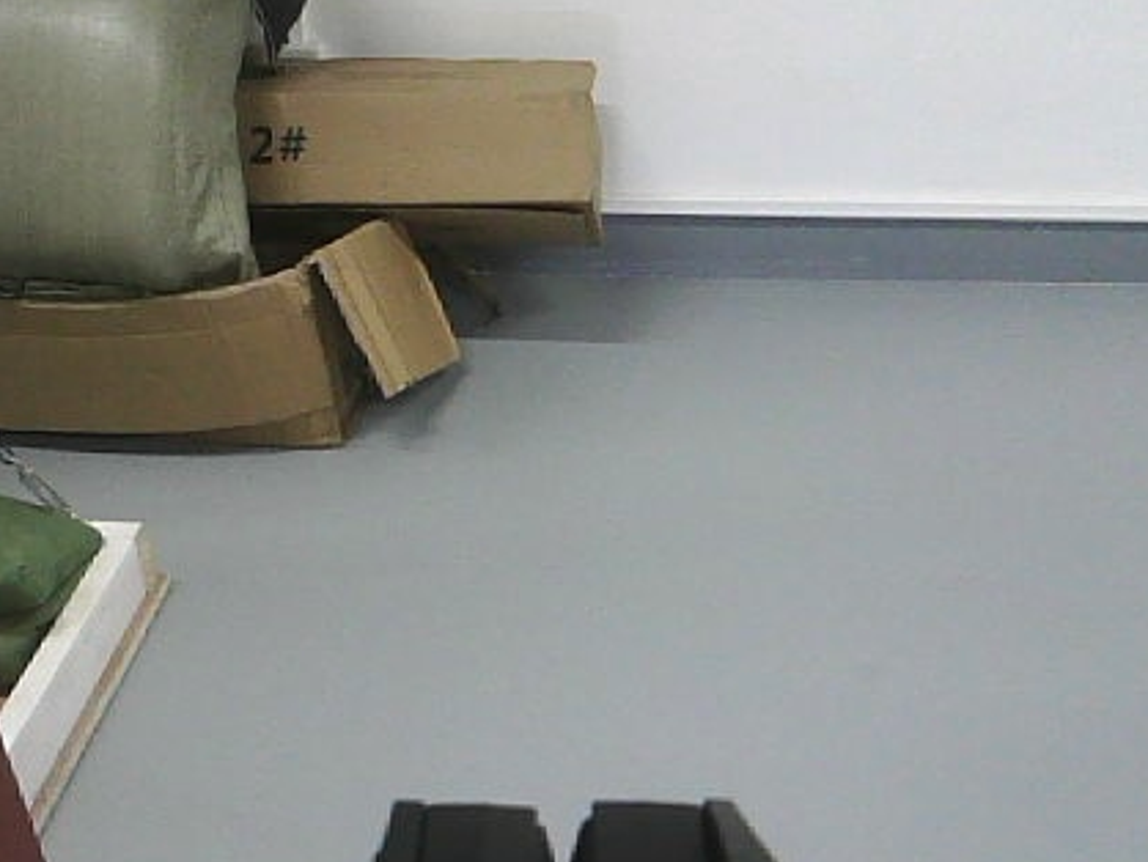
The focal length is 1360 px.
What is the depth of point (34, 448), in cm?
190.9
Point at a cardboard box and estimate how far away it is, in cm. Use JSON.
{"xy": [481, 146], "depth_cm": 191.0}
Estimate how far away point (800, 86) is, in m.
2.115
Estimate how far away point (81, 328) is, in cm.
173.8
